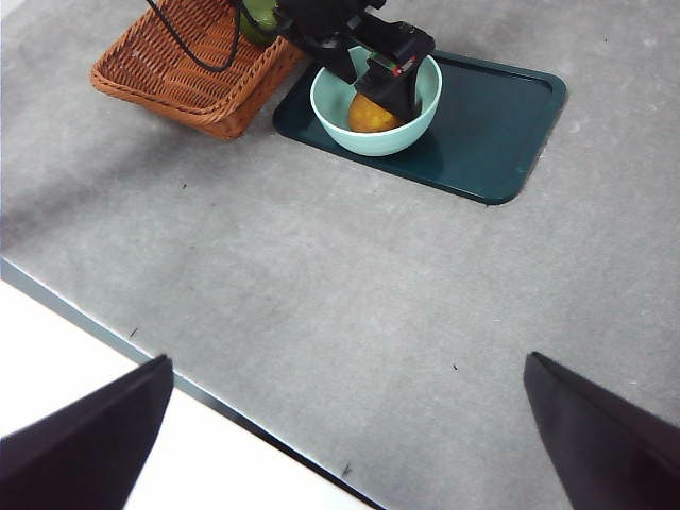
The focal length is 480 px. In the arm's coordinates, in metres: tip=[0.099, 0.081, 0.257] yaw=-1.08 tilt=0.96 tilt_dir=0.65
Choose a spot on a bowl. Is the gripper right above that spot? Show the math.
Bowl: at (425, 96)
Where the gripper would land: (423, 488)
Gap right in the image ≈ 0.029 m
Gap up in the image ≈ 0.322 m
Image right, in the arm's axes = (cos(yaw), sin(yaw)) = (cos(-1.08), sin(-1.08)) = (0.471, -0.882)
Image up, in the arm's axes = (-sin(yaw), cos(yaw)) = (0.882, 0.471)
Move = gap right × image right + gap up × image up = 0.029 × (0.471, -0.882) + 0.322 × (0.882, 0.471) = (0.298, 0.126) m
Goal = tip + move = (0.099, 0.081) + (0.298, 0.126) = (0.397, 0.207) m
Distance to move = √(0.298² + 0.126²) = 0.324 m
Lined up (within 0.02 m)? 0.324 ≥ 0.02, so no
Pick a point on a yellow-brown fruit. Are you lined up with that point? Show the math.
Yellow-brown fruit: at (367, 116)
Where the gripper would land: (423, 488)
Gap right in the image ≈ -0.024 m
Gap up in the image ≈ 0.299 m
Image right, in the arm's axes = (cos(yaw), sin(yaw)) = (cos(-1.08), sin(-1.08)) = (0.471, -0.882)
Image up, in the arm's axes = (-sin(yaw), cos(yaw)) = (0.882, 0.471)
Move = gap right × image right + gap up × image up = -0.024 × (0.471, -0.882) + 0.299 × (0.882, 0.471) = (0.252, 0.162) m
Goal = tip + move = (0.099, 0.081) + (0.252, 0.162) = (0.351, 0.243) m
Distance to move = √(0.252² + 0.162²) = 0.300 m
Lined up (within 0.02 m)? 0.300 ≥ 0.02, so no
